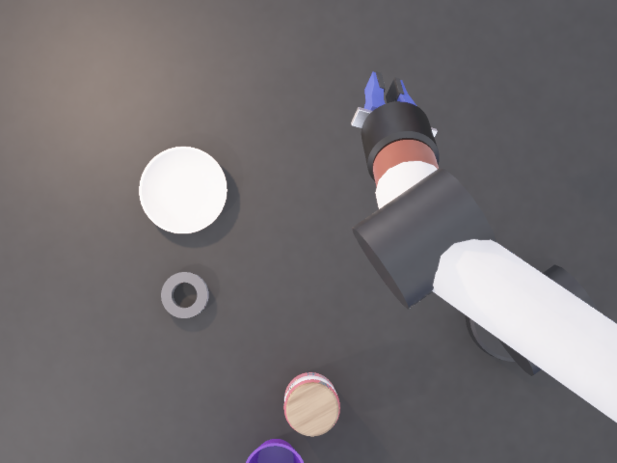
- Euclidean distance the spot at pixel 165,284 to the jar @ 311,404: 24.3 centimetres
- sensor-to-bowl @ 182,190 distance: 109.9 centimetres
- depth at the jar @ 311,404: 98.4 centimetres
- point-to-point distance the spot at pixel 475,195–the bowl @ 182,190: 37.5 centimetres
